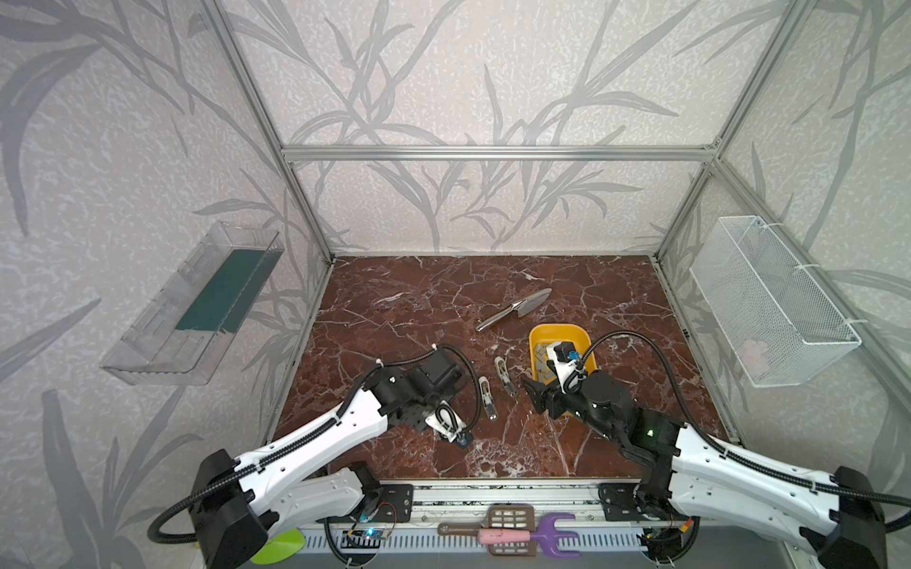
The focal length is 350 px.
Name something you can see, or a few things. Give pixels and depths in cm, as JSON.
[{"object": "purple toy rake pink handle", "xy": [548, 534], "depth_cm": 70.1}, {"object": "brown toy spatula", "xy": [512, 517], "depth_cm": 74.3}, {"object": "silver metal trowel", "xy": [525, 306], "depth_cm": 108.6}]
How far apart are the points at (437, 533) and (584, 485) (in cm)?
33.7
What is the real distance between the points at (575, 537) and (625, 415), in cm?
34.8
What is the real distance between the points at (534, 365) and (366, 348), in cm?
47.8
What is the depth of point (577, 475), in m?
0.80
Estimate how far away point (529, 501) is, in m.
0.77
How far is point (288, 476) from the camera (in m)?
0.42
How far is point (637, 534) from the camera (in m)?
0.73
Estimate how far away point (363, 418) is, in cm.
48.7
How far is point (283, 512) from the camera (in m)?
0.48
